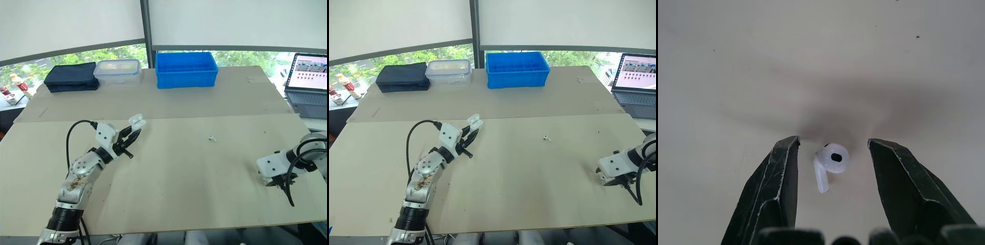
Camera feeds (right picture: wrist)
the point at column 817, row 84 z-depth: 10.5 cm.
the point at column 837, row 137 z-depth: 11.1 cm.
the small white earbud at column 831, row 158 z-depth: 10.3 cm.
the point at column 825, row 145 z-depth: 10.8 cm.
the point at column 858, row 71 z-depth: 10.2 cm.
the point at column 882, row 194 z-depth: 8.6 cm.
